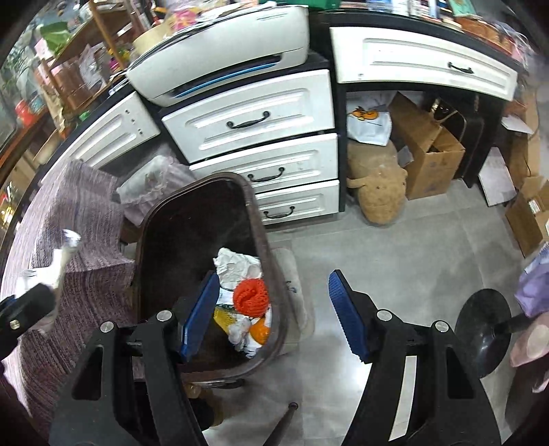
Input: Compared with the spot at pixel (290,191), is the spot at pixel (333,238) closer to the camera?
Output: nope
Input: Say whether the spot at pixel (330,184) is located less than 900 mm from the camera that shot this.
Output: yep
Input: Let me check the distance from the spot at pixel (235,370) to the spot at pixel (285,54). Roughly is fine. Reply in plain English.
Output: Roughly 518 mm in a straight line.
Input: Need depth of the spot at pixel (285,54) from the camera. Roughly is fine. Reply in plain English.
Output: It's about 332 mm away.
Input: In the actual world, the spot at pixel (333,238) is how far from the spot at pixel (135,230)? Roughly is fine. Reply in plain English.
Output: Roughly 838 mm in a straight line.
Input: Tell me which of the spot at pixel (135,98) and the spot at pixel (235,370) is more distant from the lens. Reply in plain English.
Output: The spot at pixel (135,98) is the farther one.
